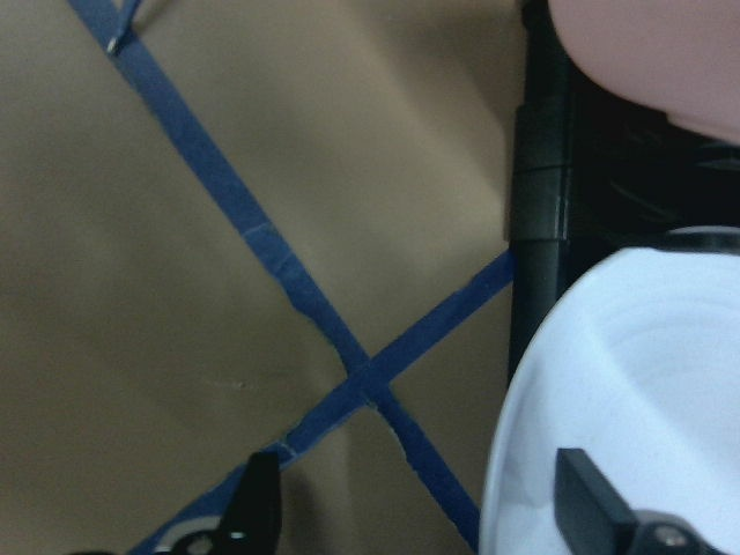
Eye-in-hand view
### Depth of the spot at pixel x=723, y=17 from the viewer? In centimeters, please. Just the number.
9.1

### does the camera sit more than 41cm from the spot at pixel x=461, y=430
Nope

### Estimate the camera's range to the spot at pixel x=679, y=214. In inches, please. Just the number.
6.5

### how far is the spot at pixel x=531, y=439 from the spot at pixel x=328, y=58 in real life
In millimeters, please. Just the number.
131

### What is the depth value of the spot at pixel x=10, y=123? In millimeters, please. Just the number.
141

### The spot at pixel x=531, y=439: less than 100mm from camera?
Nope

